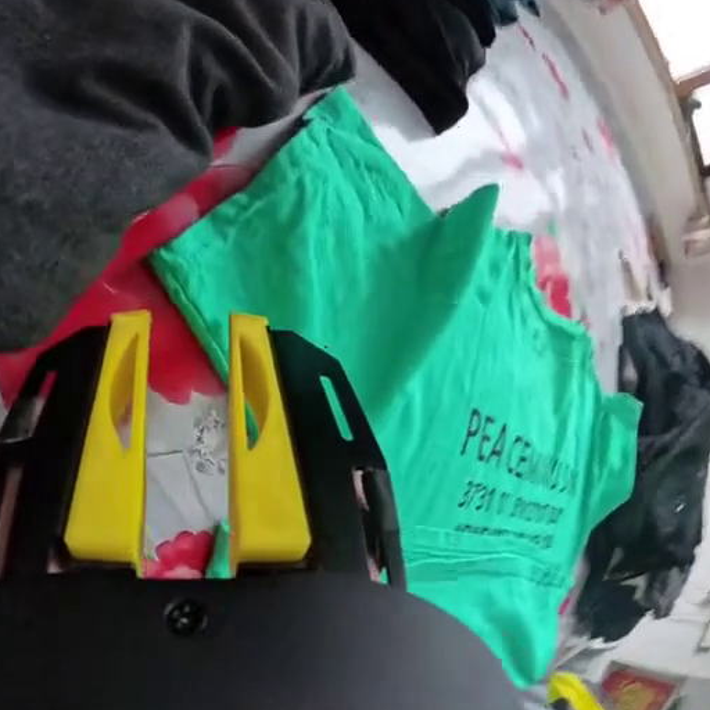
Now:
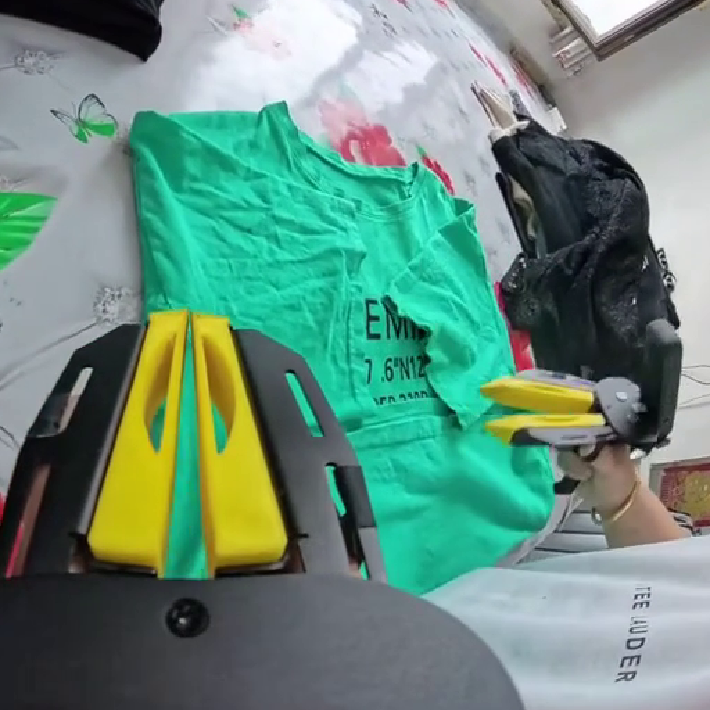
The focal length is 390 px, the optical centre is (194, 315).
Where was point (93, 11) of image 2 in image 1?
[413, 64]
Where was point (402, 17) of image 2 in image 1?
[588, 163]
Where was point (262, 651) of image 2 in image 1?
on the gripper
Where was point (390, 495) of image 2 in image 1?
[470, 616]
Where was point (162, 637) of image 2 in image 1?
on the gripper
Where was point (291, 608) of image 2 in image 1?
on the gripper
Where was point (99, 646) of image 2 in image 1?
on the gripper
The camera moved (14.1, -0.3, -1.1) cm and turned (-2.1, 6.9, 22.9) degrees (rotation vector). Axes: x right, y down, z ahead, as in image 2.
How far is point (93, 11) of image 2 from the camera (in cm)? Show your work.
In image 1: (413, 64)
Lens distortion: too large to triangulate
Depth by eye: about 27.0 cm
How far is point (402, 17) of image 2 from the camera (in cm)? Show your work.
In image 1: (588, 163)
Lens distortion: too large to triangulate
Depth by eye: about 63.5 cm
